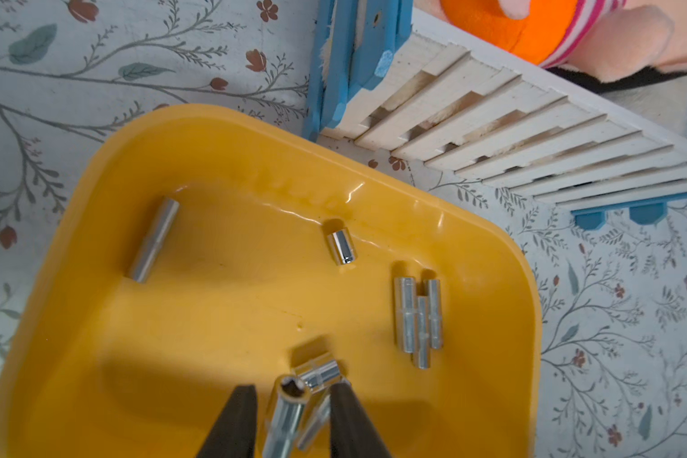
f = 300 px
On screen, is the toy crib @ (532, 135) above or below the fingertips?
The toy crib @ (532, 135) appears above the fingertips in the picture.
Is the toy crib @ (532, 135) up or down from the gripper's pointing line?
It's up in the gripper's frame.
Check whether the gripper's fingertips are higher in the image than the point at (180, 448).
Yes.
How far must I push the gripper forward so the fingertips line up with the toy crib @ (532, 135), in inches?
Something like 4.7in.
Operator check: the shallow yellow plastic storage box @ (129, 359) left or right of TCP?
I'd say left.
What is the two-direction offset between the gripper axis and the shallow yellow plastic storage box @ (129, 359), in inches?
Shift 3.4in left and 1.6in down.
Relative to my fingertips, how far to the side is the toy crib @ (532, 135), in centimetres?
13.8cm right or so.
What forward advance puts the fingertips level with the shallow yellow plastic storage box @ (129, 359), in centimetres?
4.9cm more.
